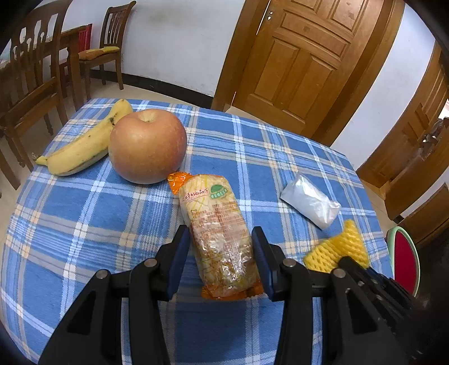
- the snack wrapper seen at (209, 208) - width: 3.7 centimeters
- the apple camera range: 11.5 centimeters
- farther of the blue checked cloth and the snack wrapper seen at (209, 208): The blue checked cloth
